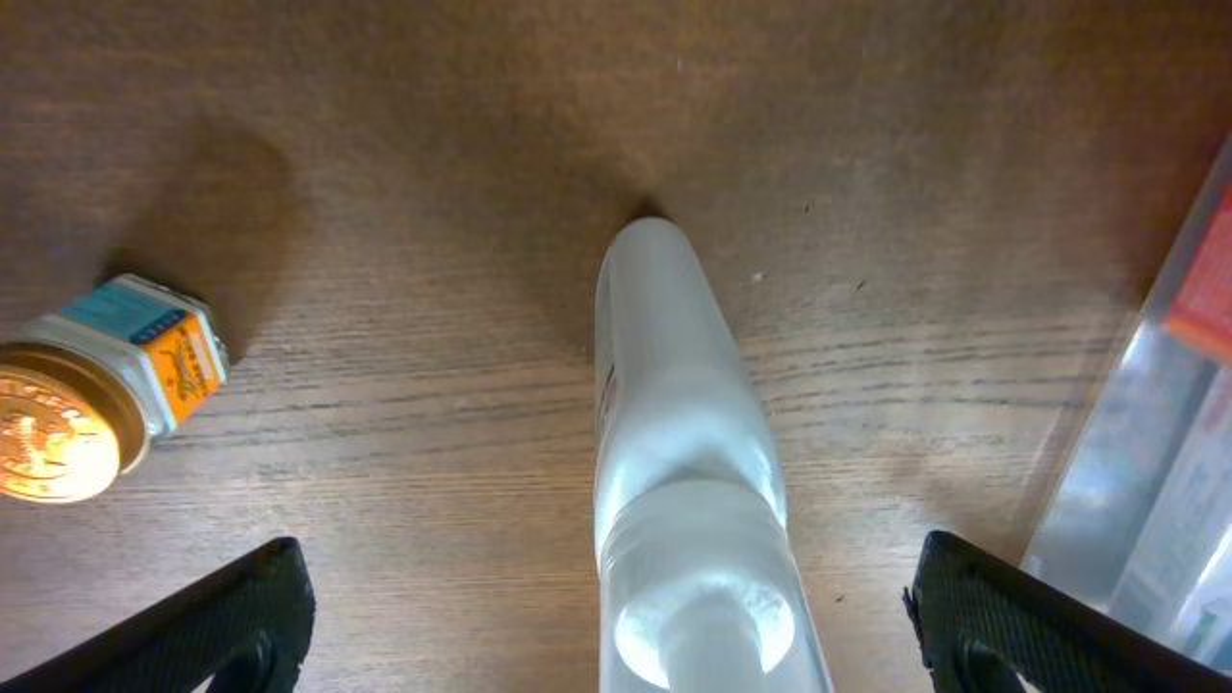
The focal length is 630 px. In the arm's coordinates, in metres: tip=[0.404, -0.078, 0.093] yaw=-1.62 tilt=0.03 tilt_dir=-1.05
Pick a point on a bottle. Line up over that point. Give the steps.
Bottle: pixel (707, 622)
Going straight down, the gripper lands at: (611, 569)
Offset right in the image ~ 0.013 m
Offset up in the image ~ 0.007 m (measured parallel to the ground, though from here the point appears below the landing spot)
Image right, in the arm's axes = (cos(yaw), sin(yaw)) = (cos(-1.62), sin(-1.62)) = (-0.049, -0.999)
Image up, in the arm's axes = (-sin(yaw), cos(yaw)) = (0.999, -0.049)
Move = offset right * image right + offset up * image up = 0.013 * (-0.049, -0.999) + 0.007 * (0.999, -0.049) = (0.006, -0.013) m
Goal = tip + move = (0.404, -0.078) + (0.006, -0.013) = (0.410, -0.091) m
Length of the move = sqrt(0.006**2 + (-0.013)**2) = 0.014 m
Lined up before moving (within 0.02 m)? 0.014 < 0.02, so yes
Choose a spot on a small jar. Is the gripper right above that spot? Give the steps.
Small jar: pixel (112, 366)
Going straight down, the gripper lands at: (611, 569)
Offset right in the image ~ -0.118 m
Offset up in the image ~ 0.003 m
Image right, in the arm's axes = (cos(yaw), sin(yaw)) = (cos(-1.62), sin(-1.62)) = (-0.049, -0.999)
Image up, in the arm's axes = (-sin(yaw), cos(yaw)) = (0.999, -0.049)
Move = offset right * image right + offset up * image up = -0.118 * (-0.049, -0.999) + 0.003 * (0.999, -0.049) = (0.009, 0.118) m
Goal = tip + move = (0.404, -0.078) + (0.009, 0.118) = (0.413, 0.040) m
Length of the move = sqrt(0.009**2 + 0.118**2) = 0.118 m
Lined up (within 0.02 m)? 0.118 >= 0.02, so no
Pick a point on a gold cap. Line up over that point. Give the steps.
Gold cap: pixel (74, 439)
Going straight down, the gripper lands at: (611, 569)
Offset right in the image ~ -0.124 m
Offset up in the image ~ -0.010 m (measured parallel to the ground, though from here the point appears above the landing spot)
Image right, in the arm's axes = (cos(yaw), sin(yaw)) = (cos(-1.62), sin(-1.62)) = (-0.049, -0.999)
Image up, in the arm's axes = (-sin(yaw), cos(yaw)) = (0.999, -0.049)
Move = offset right * image right + offset up * image up = -0.124 * (-0.049, -0.999) + (-0.010) * (0.999, -0.049) = (-0.004, 0.124) m
Goal = tip + move = (0.404, -0.078) + (-0.004, 0.124) = (0.400, 0.046) m
Length of the move = sqrt((-0.004)**2 + 0.124**2) = 0.124 m
Lined up before moving (within 0.02 m)? 0.124 >= 0.02, so no
